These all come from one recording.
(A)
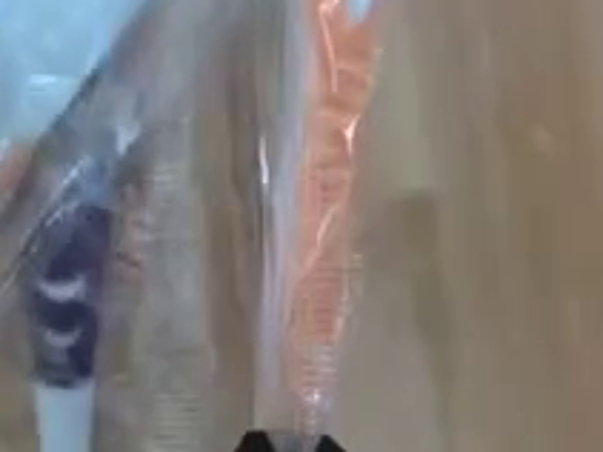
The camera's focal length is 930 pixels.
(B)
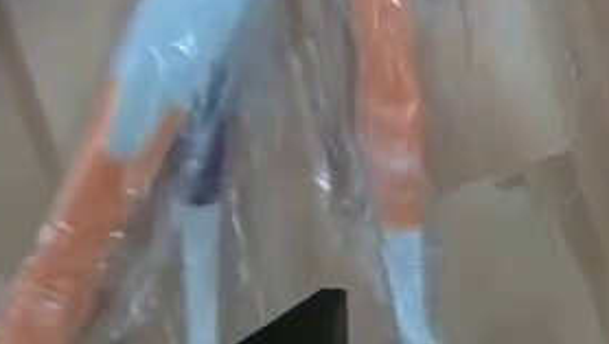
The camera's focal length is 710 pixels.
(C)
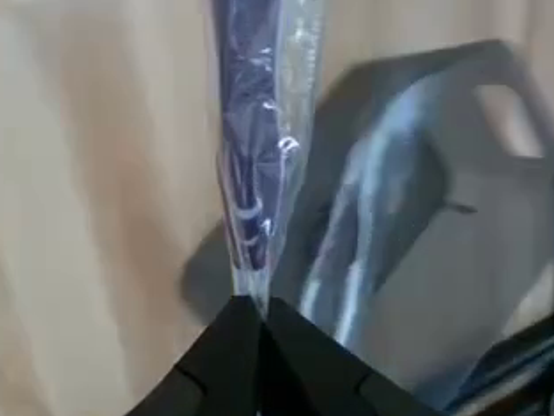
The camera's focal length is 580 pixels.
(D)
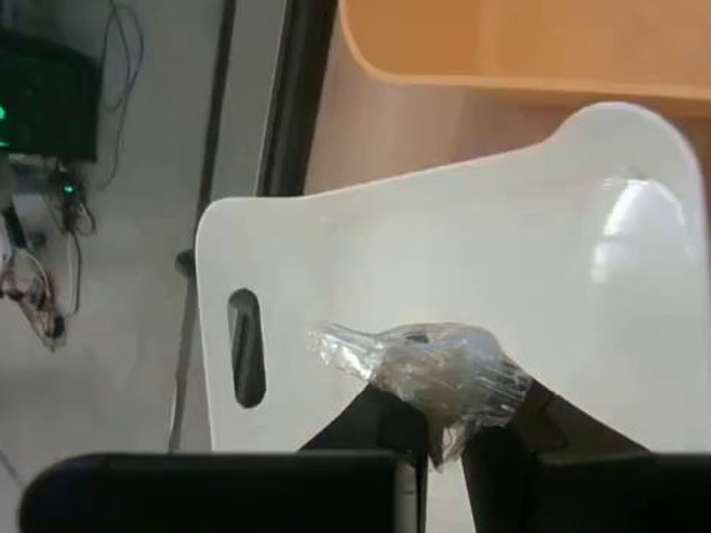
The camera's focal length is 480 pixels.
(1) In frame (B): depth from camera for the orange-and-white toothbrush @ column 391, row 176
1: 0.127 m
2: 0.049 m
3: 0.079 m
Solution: 1
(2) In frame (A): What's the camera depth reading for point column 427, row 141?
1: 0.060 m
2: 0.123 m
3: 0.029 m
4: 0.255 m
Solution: 2
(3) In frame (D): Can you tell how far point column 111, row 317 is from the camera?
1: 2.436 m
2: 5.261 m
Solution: 1
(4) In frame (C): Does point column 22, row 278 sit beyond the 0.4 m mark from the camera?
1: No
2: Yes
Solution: 1
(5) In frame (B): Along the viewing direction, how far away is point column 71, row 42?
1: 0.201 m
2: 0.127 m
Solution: 2
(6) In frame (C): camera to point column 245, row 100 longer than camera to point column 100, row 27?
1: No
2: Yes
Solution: 1
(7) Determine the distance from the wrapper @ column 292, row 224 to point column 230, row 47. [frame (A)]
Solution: 0.023 m.
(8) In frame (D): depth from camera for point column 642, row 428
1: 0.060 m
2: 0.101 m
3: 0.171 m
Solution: 3
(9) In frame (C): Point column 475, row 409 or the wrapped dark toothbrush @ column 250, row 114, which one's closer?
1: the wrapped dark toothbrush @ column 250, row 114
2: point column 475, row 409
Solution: 1
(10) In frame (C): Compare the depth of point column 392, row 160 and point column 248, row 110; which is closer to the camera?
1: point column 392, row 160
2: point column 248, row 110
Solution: 2
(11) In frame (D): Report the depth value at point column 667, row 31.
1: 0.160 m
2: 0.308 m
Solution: 1
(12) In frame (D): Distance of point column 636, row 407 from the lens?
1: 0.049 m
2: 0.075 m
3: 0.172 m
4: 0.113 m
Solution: 3
